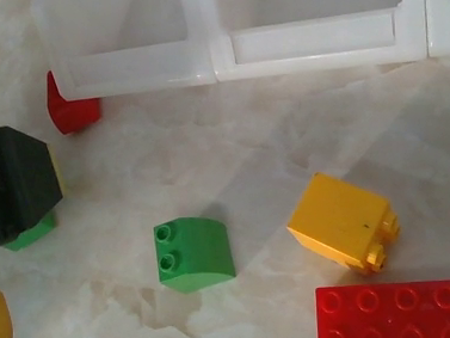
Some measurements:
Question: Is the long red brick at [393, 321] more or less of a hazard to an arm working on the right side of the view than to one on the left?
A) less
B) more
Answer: B

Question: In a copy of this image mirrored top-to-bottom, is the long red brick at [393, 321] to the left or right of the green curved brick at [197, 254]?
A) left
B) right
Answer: B

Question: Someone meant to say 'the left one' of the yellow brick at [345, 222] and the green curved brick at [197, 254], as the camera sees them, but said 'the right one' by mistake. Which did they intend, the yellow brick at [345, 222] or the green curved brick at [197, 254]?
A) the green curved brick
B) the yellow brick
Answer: A

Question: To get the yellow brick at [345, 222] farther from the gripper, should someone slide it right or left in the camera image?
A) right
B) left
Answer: A

